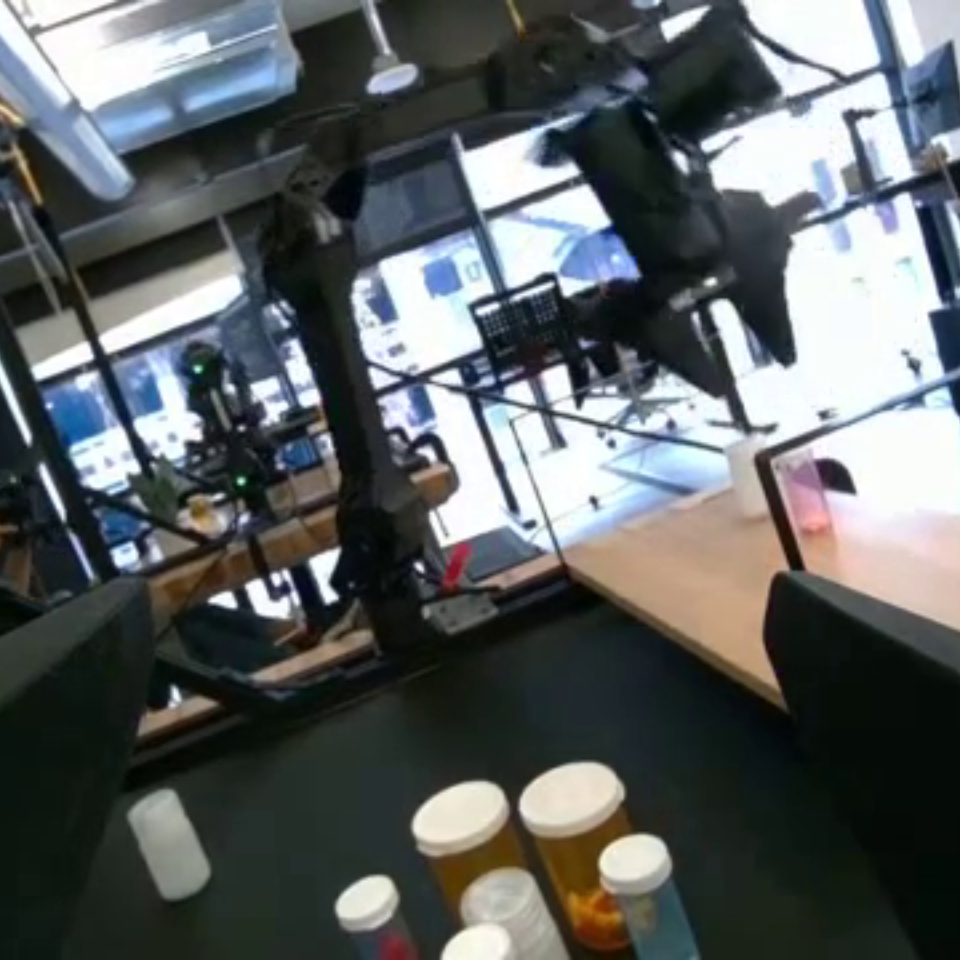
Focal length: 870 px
lateral/vertical alignment correction for the white cap at (572, 798)
In metres, please. Format: JSON Use signs: + is left and down.
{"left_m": -0.061, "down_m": 0.200}
how far do I still have to push forward to be even with the white cap at (572, 798)
In metres, please. Format: JSON
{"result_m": 0.202}
